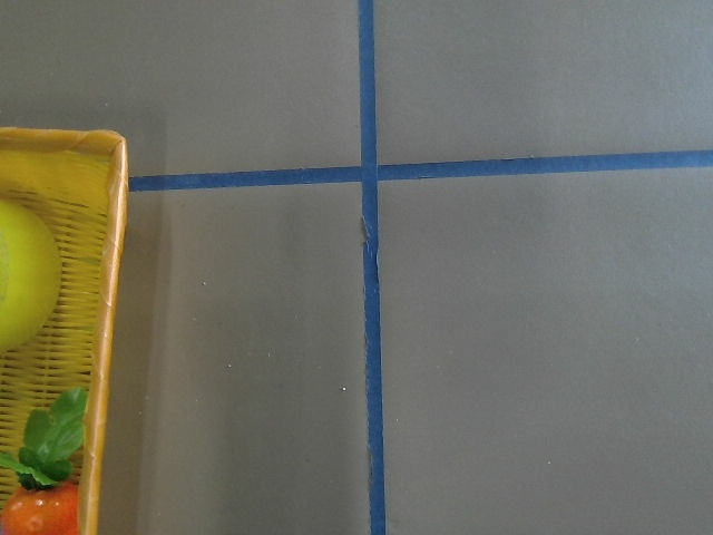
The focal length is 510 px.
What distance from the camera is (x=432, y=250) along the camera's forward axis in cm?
33.6

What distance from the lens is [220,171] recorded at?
34.9cm

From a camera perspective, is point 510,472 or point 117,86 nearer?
point 510,472

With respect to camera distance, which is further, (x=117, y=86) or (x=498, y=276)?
(x=117, y=86)

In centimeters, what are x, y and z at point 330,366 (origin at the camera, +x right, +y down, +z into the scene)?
(-1.8, 6.6, 33.9)

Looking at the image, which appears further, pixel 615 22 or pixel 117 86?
pixel 117 86

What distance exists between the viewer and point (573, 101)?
0.331m

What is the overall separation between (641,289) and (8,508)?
0.411 metres

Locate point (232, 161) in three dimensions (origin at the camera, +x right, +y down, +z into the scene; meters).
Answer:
(-0.085, -0.071, 0.349)

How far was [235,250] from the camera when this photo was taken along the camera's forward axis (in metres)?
0.346

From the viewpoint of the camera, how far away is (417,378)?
0.334 metres

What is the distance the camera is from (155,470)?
346 millimetres

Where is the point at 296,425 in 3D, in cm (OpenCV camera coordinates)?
(-4.0, 10.5, 34.0)

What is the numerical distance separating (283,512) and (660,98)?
361 millimetres

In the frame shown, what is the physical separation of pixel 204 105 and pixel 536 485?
0.332 m

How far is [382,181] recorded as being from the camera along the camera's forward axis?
0.341m

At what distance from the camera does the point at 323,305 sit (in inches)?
13.42

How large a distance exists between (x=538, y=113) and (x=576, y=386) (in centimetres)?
17.6

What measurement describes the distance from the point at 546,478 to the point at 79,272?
33.5cm

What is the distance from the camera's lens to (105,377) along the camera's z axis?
286 mm

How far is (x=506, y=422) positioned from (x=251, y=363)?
170mm
